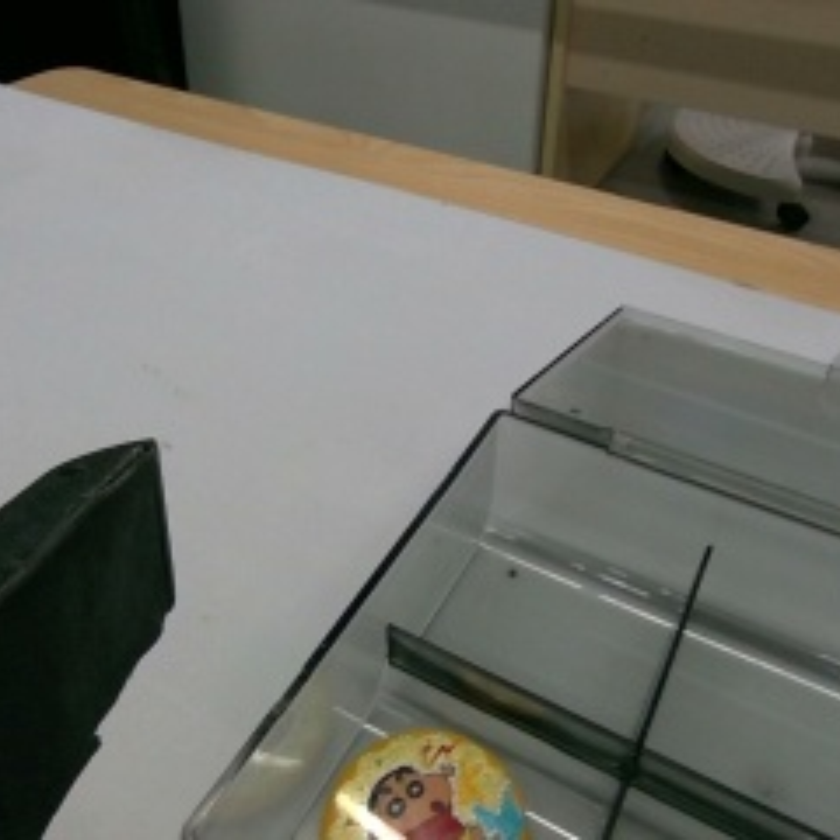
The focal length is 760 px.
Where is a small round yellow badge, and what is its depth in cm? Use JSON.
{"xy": [425, 789], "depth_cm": 16.0}
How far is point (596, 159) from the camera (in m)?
1.71
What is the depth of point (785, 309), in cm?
31.3
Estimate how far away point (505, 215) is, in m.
0.41
